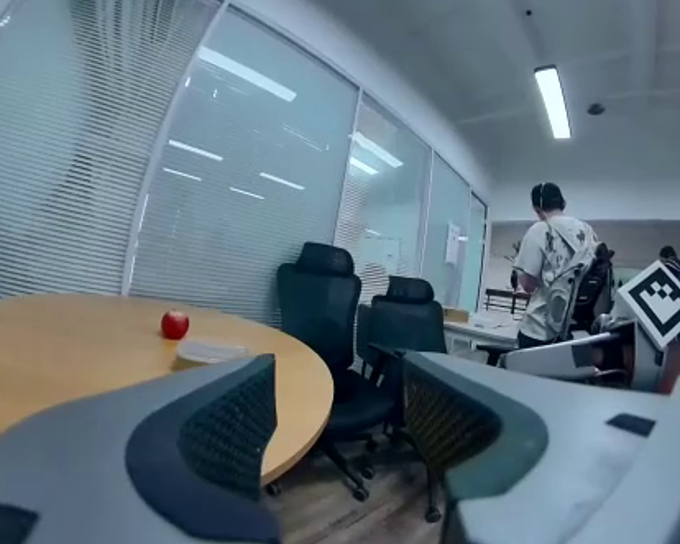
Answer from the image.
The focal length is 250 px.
Given the spot at pixel <360, 390> and the spot at pixel <552, 171>, the farther one from the lens is the spot at pixel <552, 171>.
Given the spot at pixel <311, 401> and the spot at pixel <307, 290>, the farther one from the lens is the spot at pixel <307, 290>.
Given the spot at pixel <421, 258> and the spot at pixel <368, 224>, the farther one from the lens is the spot at pixel <421, 258>.
